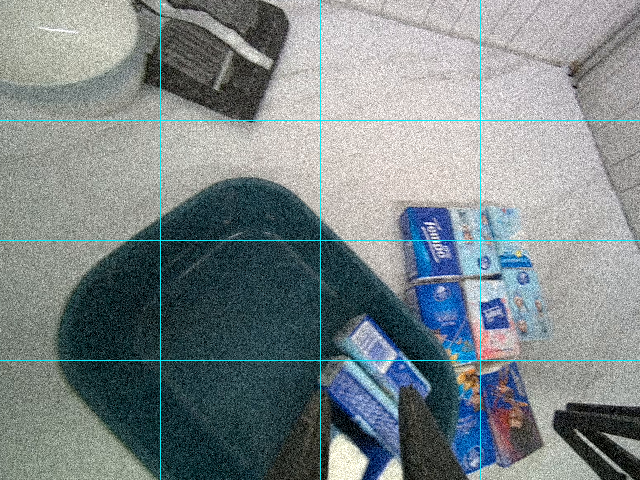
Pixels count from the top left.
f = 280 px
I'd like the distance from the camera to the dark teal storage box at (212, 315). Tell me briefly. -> Maybe 23.9cm.
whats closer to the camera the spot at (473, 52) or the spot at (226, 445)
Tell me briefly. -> The closer one is the spot at (226, 445).
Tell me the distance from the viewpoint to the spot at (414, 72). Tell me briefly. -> The depth is 38.8cm.
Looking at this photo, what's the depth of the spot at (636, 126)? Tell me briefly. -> Around 41.9cm.
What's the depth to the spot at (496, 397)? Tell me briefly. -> Its depth is about 24.5cm.
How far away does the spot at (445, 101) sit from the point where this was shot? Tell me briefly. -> It's 38.6cm away.
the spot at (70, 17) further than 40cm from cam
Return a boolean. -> false
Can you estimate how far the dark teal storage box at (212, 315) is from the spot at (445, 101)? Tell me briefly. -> 39.5cm
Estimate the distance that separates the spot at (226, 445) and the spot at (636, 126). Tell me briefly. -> Estimated: 73.6cm.
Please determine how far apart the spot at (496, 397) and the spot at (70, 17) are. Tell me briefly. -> Roughly 49.4cm.
